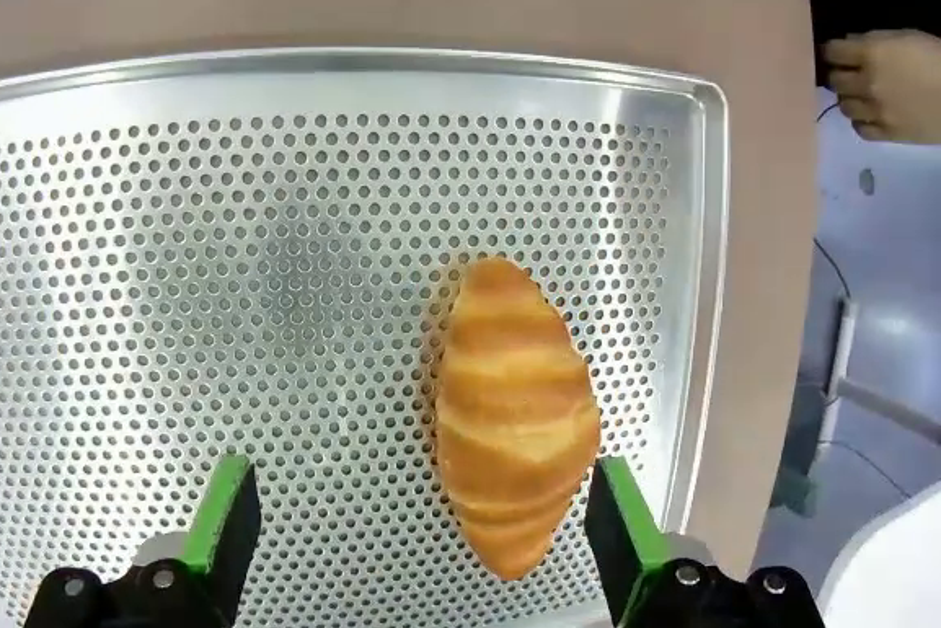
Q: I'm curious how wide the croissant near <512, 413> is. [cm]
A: 6.6 cm or so.
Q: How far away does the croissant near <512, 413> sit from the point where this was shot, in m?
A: Its depth is about 0.209 m.
